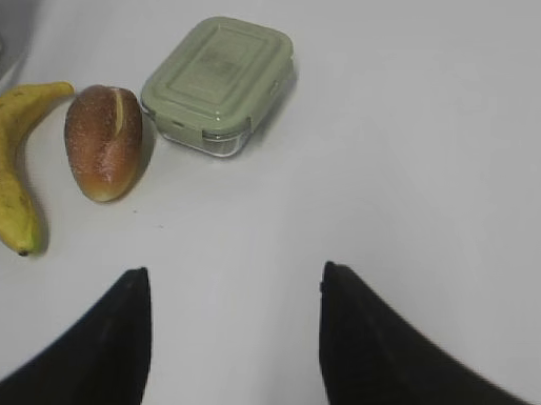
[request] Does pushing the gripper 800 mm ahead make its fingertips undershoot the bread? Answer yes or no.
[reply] No
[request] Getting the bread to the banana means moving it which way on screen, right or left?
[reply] Left
